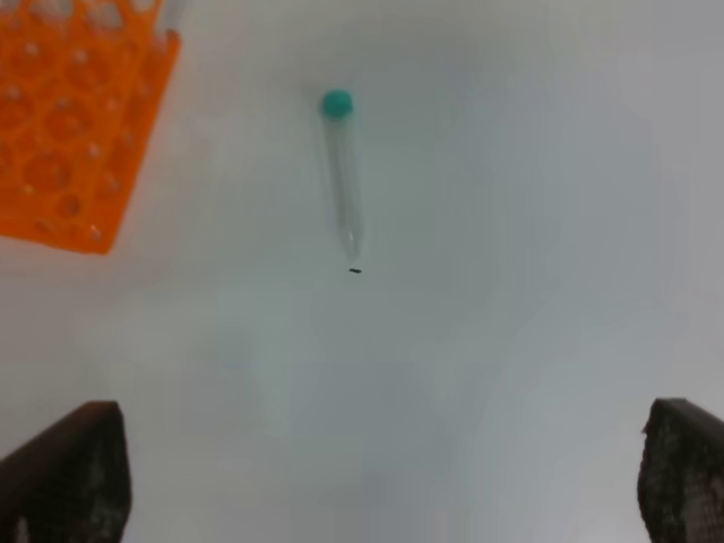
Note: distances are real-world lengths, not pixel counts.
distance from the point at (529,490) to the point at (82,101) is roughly 13.9 in
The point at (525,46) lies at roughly 20.0 in from the camera.
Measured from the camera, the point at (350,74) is 19.5 in away.
